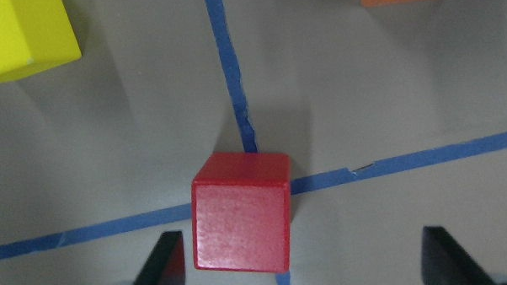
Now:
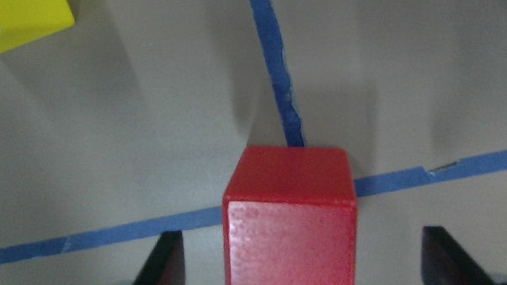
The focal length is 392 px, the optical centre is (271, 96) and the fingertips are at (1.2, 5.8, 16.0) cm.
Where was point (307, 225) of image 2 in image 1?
[253, 202]
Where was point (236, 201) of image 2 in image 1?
[201, 185]
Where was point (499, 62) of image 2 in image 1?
[397, 90]
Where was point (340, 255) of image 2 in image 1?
[278, 224]
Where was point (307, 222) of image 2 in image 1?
[253, 199]
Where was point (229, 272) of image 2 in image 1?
[196, 241]
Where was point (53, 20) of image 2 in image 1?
[65, 54]
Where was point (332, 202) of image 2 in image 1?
[271, 184]
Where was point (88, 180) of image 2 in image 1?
[84, 183]
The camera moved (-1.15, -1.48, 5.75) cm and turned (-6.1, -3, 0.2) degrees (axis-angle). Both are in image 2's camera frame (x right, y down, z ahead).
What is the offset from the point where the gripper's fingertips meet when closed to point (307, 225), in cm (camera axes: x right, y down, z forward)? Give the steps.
Same point in image 1: (253, 202)
Lens distortion: small
Without the rotation = (253, 202) rotated by (6.1, 3, -0.2) degrees = (274, 158)
Disparity in y = 158 − 225 = -67 px
Pixels from centre = 158 − 96 = 62 px
Depth = (focal length × move down − pixels from centre × move ahead) ÷ disparity = (392 × (-1.48) − 62 × 5.75) ÷ (-67) = (-580.16 − 356.5) ÷ (-67) = -936.66 ÷ (-67) = 14.0 cm
Right of the camera = (x − centre x) × depth ÷ focal length = (307 − 271) × 14.0 ÷ 392 = 1.3 cm
Down from the camera = (y − centre y) × depth ÷ focal length = (225 − 96) × 14.0 ÷ 392 = 4.6 cm
From the fingertips = (right, down, depth) − fingertips = (1.3, 4.6, 14.0) − (1.2, 5.8, 16.0) = (0.1, -1.2, -2.0) cm
If I closed now, would that point be between the fingertips? maybe
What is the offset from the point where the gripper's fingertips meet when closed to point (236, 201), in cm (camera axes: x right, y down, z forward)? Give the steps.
Same point in image 1: (201, 185)
Lens distortion: small
Without the rotation = (201, 185) rotated by (6.1, 3, -0.2) degrees = (223, 142)
Disparity in y = 142 − 201 = -59 px
Pixels from centre = 142 − 96 = 46 px
Depth = (focal length × move down − pixels from centre × move ahead) ÷ disparity = (392 × (-1.48) − 46 × 5.75) ÷ (-59) = (-580.16 − 264.5) ÷ (-59) = -844.66 ÷ (-59) = 14.3 cm
Right of the camera = (x − centre x) × depth ÷ focal length = (236 − 271) × 14.3 ÷ 392 = -1.3 cm
Down from the camera = (y − centre y) × depth ÷ focal length = (201 − 96) × 14.3 ÷ 392 = 3.8 cm
From the fingertips = (right, down, depth) − fingertips = (-1.3, 3.8, 14.3) − (1.2, 5.8, 16.0) = (-2.5, -2.0, -1.7) cm
If I closed now, would that point be between the fingertips? no
